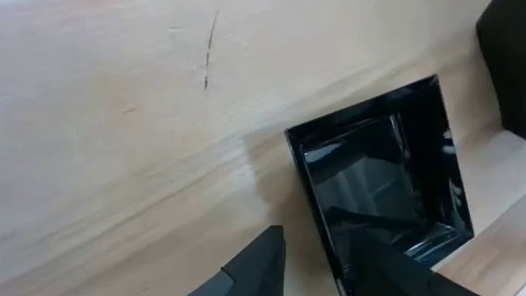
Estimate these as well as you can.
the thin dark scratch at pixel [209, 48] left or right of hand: Left
